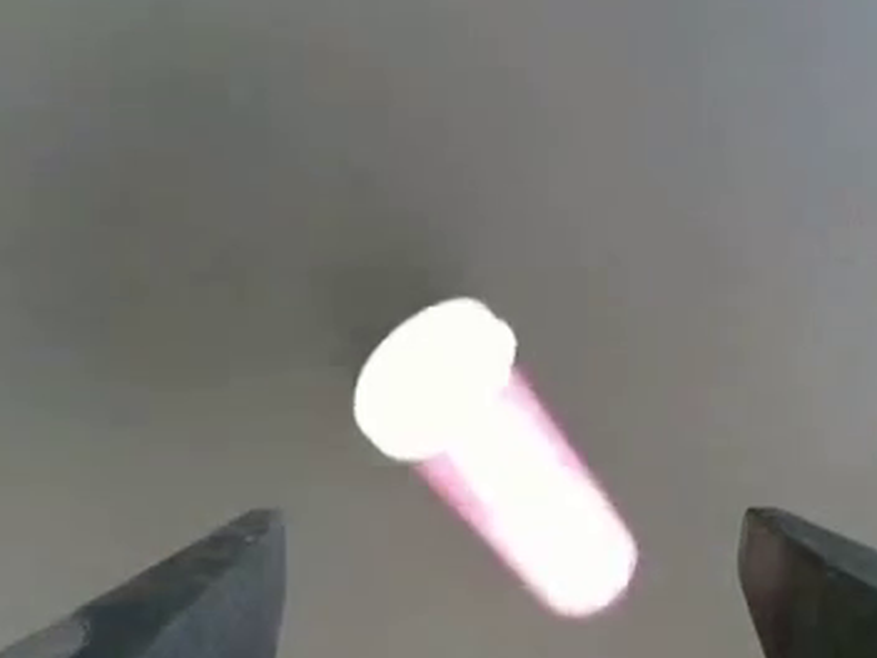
What's the camera depth reading for the toppled pink bottle at (494, 457)? Use inches.
5.7

